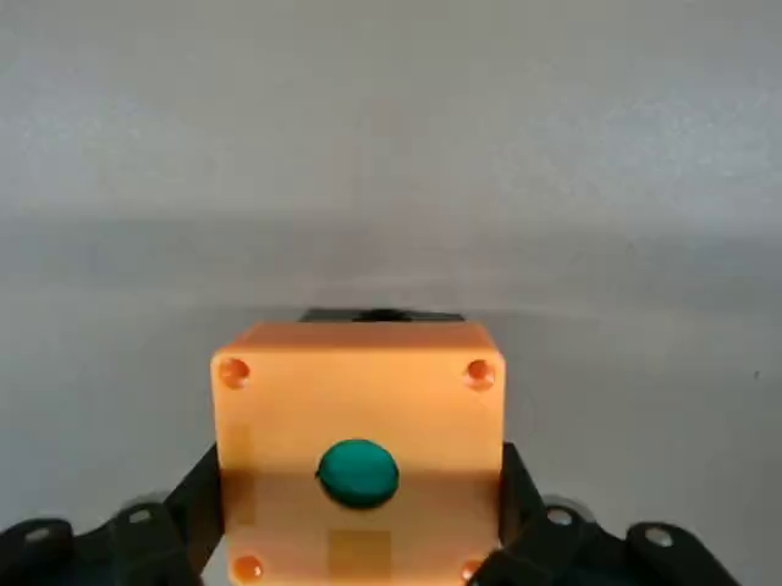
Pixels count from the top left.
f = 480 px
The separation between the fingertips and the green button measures 3 cm.
